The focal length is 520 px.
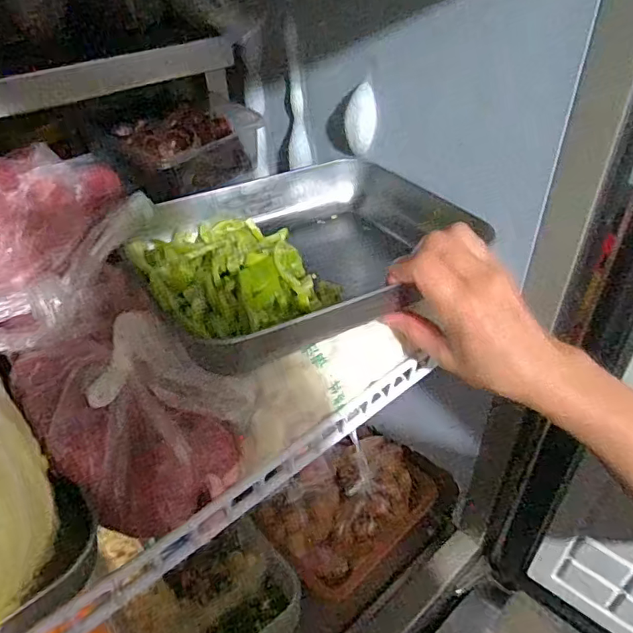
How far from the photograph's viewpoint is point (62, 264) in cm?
38.4

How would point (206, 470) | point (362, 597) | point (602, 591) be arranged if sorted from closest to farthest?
point (206, 470)
point (602, 591)
point (362, 597)

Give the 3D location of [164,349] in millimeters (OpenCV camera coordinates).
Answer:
(-93, 20, 317)

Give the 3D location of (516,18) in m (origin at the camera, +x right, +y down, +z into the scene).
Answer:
(0.131, -0.195, 0.339)

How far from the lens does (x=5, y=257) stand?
1.207ft

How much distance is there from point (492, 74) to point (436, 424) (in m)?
0.365

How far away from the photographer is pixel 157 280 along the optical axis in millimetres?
359

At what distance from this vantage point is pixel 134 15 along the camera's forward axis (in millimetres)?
469

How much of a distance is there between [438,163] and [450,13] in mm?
109

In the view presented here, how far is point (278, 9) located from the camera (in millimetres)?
470

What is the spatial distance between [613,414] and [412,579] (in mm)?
397

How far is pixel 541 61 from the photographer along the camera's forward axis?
336mm

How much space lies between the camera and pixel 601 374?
0.328 meters

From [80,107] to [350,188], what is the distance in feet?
0.862

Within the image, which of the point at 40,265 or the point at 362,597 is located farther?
the point at 362,597

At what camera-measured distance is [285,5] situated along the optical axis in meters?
0.467

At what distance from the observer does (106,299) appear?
0.339 m

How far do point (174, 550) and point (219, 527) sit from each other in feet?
0.095

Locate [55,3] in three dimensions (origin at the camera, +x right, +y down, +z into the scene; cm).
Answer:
(-22.1, -26.6, 43.9)

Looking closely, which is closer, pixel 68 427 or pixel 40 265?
pixel 68 427

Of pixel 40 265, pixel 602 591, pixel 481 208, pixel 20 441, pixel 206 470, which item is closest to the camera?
pixel 20 441

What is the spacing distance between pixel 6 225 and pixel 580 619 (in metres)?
0.670

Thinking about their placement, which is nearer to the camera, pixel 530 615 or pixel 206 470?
pixel 206 470
